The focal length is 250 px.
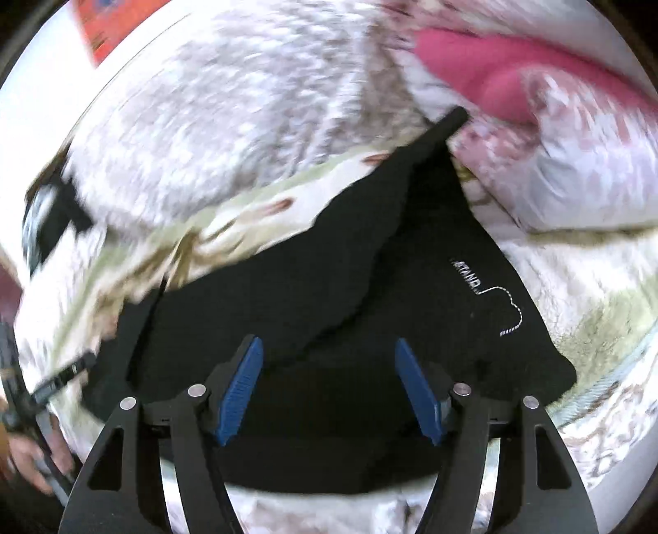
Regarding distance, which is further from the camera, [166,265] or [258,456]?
[166,265]

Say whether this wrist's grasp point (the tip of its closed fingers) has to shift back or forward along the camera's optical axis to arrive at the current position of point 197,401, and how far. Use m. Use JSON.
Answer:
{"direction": "back", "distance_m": 0.061}

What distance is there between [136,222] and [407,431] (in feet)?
2.33

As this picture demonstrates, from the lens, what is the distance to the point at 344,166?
1.204ft

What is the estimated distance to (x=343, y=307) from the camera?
0.613ft

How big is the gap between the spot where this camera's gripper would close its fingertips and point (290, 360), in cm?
6.2

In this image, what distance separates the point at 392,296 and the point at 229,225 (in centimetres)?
30.1

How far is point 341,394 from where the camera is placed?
0.479 ft

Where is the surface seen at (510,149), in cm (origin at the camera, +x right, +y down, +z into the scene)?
(19.8, -13.6, 19.4)

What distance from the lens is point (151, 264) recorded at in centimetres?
43.7

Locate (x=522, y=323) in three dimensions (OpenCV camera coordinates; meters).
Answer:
(0.122, 0.030, 0.121)

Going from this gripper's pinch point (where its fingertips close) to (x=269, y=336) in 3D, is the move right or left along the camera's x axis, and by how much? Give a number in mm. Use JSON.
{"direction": "left", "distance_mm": 49}

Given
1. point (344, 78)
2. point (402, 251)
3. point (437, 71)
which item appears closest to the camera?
point (402, 251)

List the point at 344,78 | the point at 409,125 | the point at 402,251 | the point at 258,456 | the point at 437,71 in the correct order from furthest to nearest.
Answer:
1. the point at 409,125
2. the point at 344,78
3. the point at 437,71
4. the point at 402,251
5. the point at 258,456

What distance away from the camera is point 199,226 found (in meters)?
0.45

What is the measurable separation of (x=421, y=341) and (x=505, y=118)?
274 millimetres

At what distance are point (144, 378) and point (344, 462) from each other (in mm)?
261

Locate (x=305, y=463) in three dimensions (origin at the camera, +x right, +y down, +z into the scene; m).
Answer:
(-0.013, 0.118, 0.126)

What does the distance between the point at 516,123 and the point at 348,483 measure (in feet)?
1.20

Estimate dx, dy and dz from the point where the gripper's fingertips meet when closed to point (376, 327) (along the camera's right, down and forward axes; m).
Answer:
(0.032, -0.001, 0.037)

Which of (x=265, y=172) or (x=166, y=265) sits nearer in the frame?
(x=166, y=265)

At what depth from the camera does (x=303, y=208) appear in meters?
0.35

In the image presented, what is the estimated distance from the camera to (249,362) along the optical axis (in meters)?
0.10

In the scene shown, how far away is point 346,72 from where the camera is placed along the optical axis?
1.154 ft

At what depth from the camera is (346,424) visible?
13.4 cm

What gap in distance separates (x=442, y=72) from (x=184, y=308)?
0.47m

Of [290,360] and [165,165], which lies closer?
[290,360]
